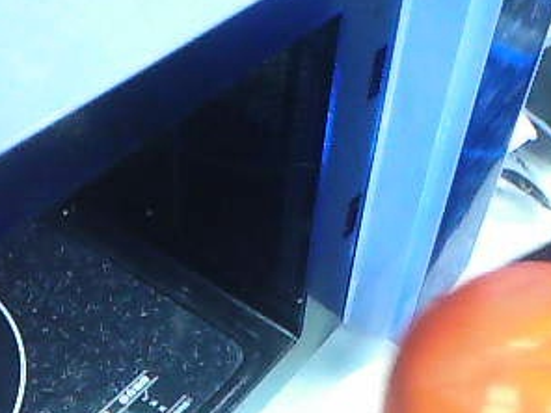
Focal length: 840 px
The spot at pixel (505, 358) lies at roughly 18 centimetres from the camera.
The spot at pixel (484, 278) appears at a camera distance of 20 centimetres.
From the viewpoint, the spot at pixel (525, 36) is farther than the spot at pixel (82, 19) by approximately 14 centimetres.
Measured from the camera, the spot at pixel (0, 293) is 43 centimetres away.
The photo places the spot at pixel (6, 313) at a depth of 42 centimetres.
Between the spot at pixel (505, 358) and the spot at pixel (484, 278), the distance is 3 centimetres.
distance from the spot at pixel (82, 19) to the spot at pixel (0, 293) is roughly 24 centimetres
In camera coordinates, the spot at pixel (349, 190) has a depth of 37 centimetres.
